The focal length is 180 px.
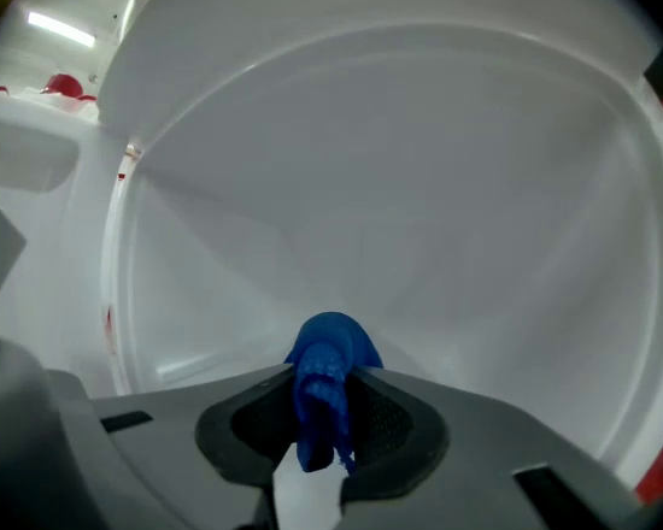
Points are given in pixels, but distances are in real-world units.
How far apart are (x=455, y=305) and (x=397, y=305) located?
0.183 ft

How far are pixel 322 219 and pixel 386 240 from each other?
0.070 meters

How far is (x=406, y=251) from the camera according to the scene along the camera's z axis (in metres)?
0.168

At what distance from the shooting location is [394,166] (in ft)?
0.568

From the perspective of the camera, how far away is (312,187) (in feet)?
0.622

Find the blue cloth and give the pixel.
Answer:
(329, 352)

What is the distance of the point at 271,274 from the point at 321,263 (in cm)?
5.8

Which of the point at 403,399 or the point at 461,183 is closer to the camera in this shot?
the point at 403,399

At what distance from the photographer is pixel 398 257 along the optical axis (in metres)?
0.171

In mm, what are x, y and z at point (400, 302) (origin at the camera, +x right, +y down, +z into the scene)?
(67, 36, 168)

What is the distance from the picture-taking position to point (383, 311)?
172mm

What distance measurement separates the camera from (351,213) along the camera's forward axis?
0.610 feet

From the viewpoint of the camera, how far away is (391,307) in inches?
6.70

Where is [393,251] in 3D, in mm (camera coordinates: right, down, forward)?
(60, -14, 172)

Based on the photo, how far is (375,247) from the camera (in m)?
0.178

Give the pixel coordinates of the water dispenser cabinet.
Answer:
[426,198]

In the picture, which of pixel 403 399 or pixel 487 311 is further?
pixel 487 311

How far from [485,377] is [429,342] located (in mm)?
70
